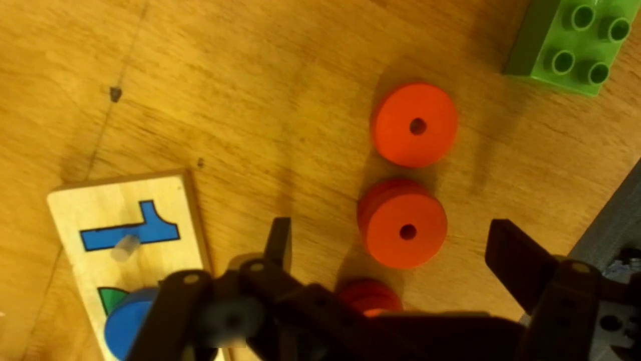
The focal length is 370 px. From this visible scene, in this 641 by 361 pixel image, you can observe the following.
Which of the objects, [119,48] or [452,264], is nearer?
[119,48]

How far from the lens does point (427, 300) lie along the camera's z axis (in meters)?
0.193

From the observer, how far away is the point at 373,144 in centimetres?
16.4

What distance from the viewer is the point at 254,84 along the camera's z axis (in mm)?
152

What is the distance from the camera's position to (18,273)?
16.7cm

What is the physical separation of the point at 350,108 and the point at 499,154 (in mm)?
74

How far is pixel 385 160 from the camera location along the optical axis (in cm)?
16.7

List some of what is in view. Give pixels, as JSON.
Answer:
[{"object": "numbered peg board", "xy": [170, 266]}]

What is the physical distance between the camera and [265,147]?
160mm

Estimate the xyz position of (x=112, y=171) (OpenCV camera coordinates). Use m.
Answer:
(-0.089, -0.005, 0.157)

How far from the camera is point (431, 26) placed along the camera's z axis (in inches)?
5.96

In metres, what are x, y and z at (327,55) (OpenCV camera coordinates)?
(0.002, -0.052, 0.151)

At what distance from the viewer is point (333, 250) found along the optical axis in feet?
0.586

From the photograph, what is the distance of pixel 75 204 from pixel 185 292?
8.0cm

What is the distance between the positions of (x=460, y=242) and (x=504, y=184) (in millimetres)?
35

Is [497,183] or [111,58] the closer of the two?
[111,58]

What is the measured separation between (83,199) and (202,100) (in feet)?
0.202

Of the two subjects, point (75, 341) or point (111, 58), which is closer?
point (111, 58)
